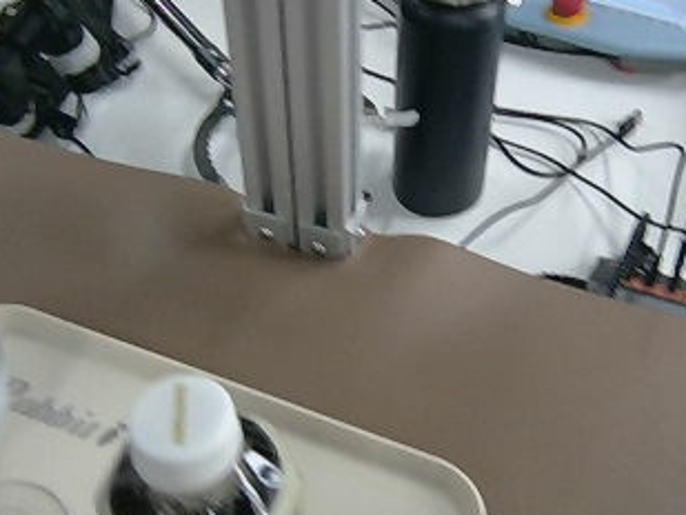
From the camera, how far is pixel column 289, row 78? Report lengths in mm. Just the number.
496
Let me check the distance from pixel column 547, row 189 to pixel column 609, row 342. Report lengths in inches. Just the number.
9
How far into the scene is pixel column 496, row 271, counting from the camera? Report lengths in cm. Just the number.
61
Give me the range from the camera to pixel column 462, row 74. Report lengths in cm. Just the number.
64
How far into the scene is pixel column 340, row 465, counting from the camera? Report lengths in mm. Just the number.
521
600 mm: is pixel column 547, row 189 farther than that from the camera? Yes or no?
yes
